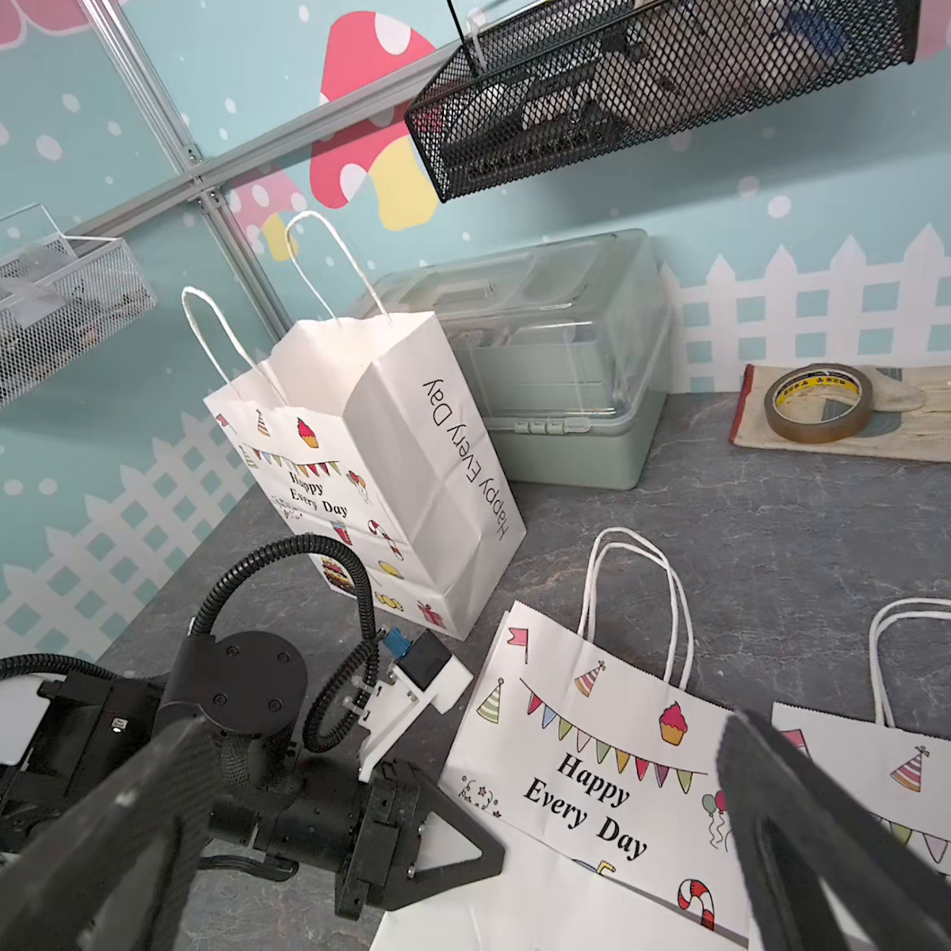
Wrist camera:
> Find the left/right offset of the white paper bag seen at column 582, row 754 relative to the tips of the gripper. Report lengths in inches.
right: 3.4 in
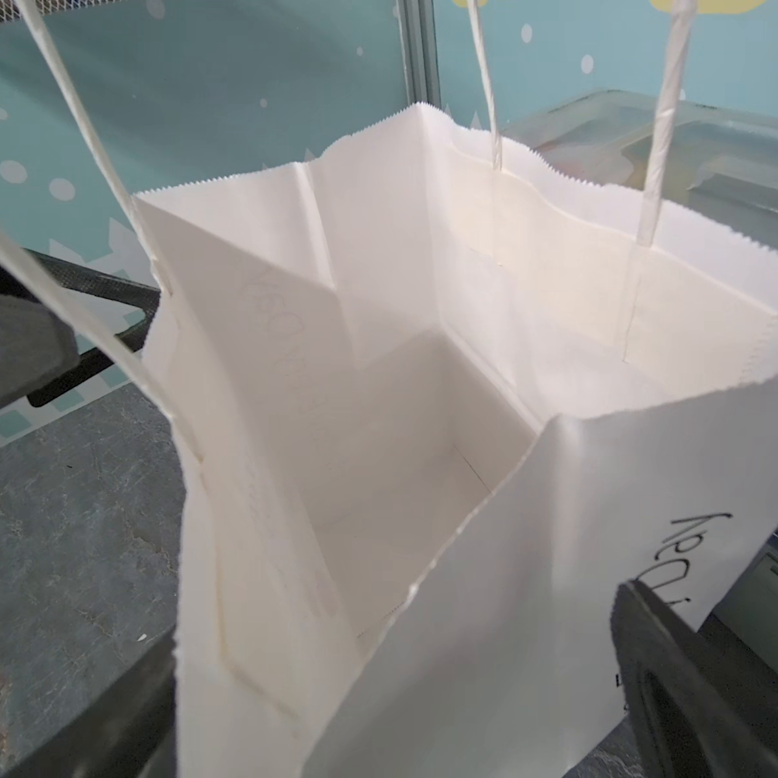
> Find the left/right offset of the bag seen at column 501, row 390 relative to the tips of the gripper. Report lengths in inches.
right: 1.6 in
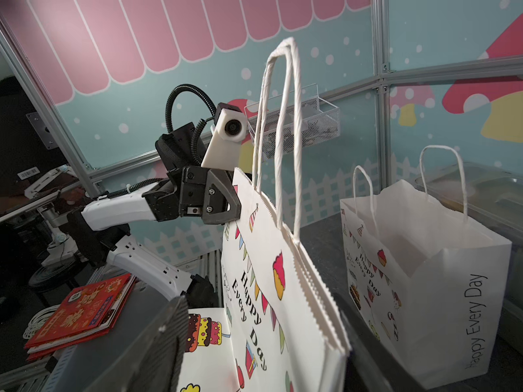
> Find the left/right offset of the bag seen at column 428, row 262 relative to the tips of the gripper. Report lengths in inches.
right: 9.0 in
